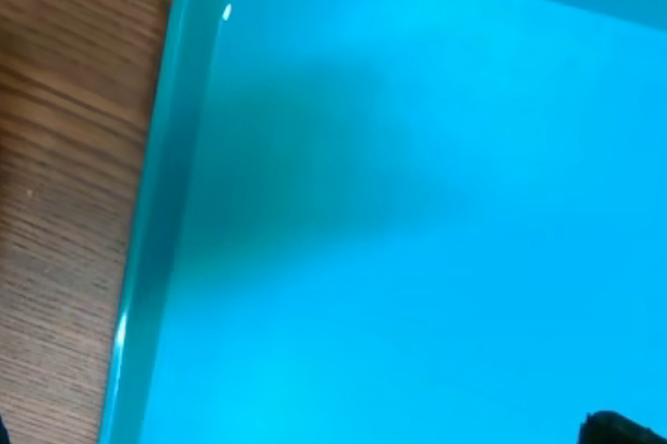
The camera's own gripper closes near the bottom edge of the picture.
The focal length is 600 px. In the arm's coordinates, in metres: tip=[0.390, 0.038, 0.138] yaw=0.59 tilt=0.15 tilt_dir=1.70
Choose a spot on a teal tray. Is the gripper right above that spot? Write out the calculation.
Teal tray: at (477, 165)
Where the gripper would land: (267, 192)
Offset right in the picture ~ 0.081 m
Offset up in the picture ~ 0.011 m
Picture right, in the arm's axes = (cos(yaw), sin(yaw)) = (cos(0.59), sin(0.59)) = (0.831, 0.556)
Picture up, in the arm's axes = (-sin(yaw), cos(yaw)) = (-0.556, 0.831)
Move = offset right * picture right + offset up * picture up = 0.081 * (0.831, 0.556) + 0.011 * (-0.556, 0.831) = (0.061, 0.054) m
New position = tip + move = (0.390, 0.038) + (0.061, 0.054) = (0.451, 0.092) m
Distance to move = sqrt(0.061**2 + 0.054**2) = 0.081 m
Lined up (within 0.02 m)? 0.081 >= 0.02, so no
